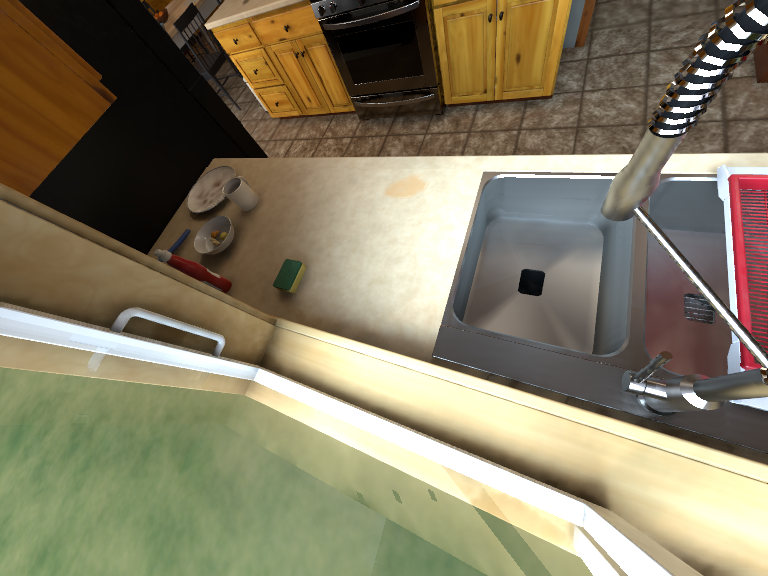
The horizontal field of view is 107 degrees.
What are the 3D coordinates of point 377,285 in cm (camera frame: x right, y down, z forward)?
(-1.7, -0.7, 75.8)

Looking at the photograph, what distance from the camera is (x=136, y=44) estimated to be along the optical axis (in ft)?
3.380

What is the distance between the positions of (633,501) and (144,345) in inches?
26.92

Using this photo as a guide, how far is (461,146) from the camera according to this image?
2.100 metres

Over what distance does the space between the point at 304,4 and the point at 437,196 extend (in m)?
2.143

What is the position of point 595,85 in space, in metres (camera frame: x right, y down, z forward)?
(1.455, -1.393, 1.945)

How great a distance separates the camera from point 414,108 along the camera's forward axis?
7.408 ft

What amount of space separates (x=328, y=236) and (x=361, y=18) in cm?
181.7

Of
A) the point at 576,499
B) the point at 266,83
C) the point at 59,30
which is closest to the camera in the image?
the point at 576,499

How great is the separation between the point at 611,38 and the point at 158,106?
2.953 metres

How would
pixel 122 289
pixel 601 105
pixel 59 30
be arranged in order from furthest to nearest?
pixel 601 105, pixel 59 30, pixel 122 289

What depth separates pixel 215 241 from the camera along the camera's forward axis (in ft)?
3.308

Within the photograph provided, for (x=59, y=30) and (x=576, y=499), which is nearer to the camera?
(x=576, y=499)

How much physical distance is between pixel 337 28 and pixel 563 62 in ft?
5.504

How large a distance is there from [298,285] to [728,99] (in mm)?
2576

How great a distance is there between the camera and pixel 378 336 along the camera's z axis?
0.697 metres

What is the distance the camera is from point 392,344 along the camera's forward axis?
67.7 centimetres

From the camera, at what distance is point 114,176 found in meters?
1.042

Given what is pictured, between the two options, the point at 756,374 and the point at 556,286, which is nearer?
the point at 756,374

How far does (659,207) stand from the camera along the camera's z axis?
70.3cm

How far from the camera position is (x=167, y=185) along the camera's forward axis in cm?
119.8

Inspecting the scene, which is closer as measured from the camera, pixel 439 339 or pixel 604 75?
pixel 439 339

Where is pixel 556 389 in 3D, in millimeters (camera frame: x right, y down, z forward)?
(326, 192, 535)
